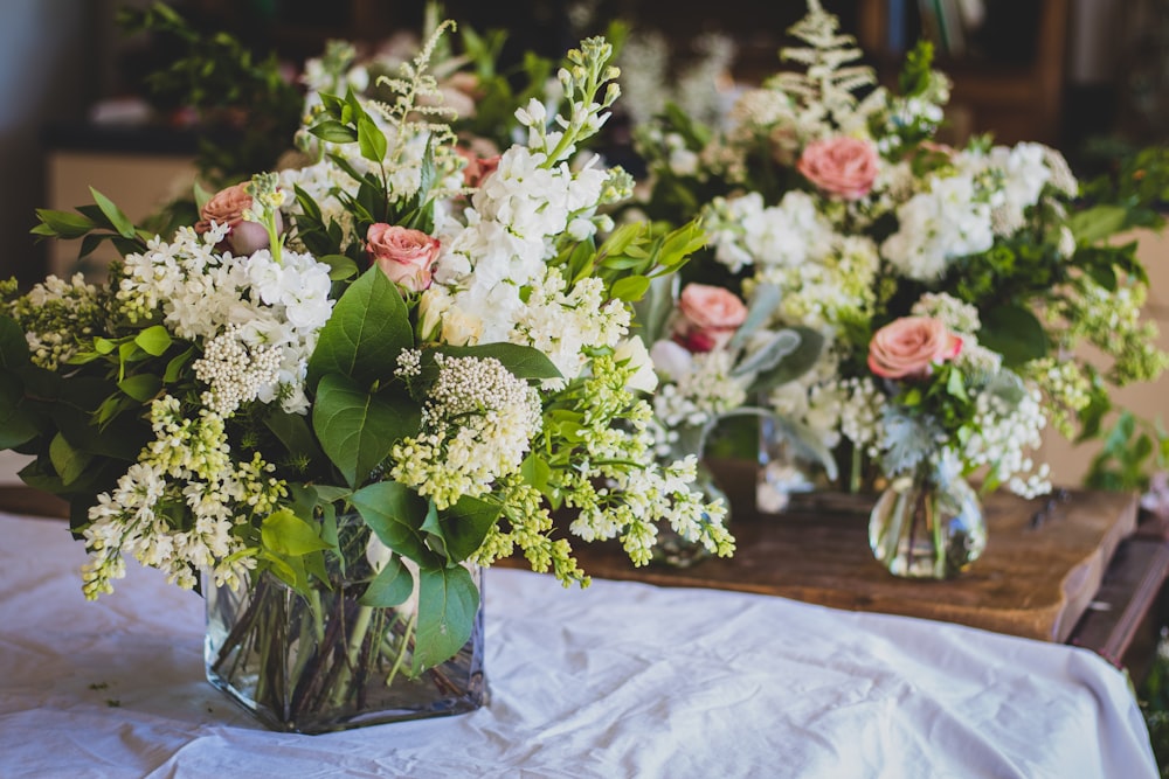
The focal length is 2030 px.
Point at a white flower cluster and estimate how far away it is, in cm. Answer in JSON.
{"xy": [518, 261], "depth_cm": 109.4}
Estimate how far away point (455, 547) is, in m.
1.07
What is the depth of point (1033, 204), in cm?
155.9
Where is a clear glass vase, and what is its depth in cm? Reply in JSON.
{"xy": [331, 658], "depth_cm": 112.4}
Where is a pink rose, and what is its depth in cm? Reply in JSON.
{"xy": [911, 347], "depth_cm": 141.8}
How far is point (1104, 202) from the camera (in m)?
1.64
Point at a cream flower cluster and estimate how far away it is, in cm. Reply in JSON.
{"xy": [234, 306], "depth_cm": 104.5}
